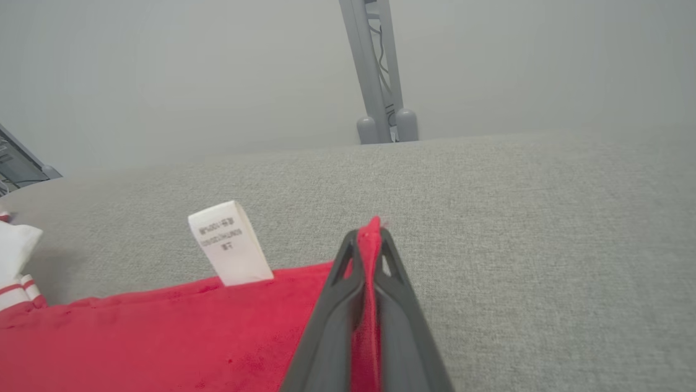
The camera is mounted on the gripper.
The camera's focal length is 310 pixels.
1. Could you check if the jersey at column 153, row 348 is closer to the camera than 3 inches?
nope
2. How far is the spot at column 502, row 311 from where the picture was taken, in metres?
0.139 metres
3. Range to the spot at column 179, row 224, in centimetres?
25.6 centimetres
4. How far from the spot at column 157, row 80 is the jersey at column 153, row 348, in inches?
24.8 inches
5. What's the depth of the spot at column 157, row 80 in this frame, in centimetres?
62.7 centimetres
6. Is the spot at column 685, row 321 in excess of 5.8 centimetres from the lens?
yep
